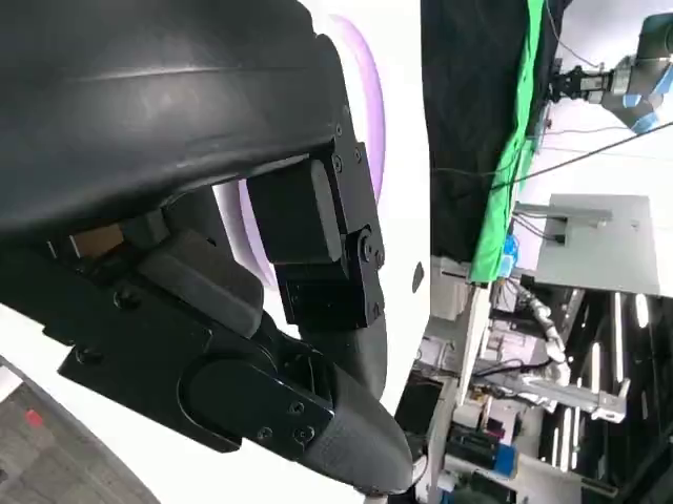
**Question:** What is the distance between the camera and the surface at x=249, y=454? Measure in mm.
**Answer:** 314 millimetres

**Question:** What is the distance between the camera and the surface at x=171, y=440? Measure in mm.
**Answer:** 232 millimetres

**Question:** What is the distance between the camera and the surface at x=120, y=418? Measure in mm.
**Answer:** 197 millimetres

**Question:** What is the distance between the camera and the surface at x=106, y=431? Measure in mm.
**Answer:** 190 millimetres

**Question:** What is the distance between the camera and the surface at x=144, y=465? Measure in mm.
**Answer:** 215 millimetres

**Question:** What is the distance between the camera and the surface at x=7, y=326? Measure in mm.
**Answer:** 147 millimetres

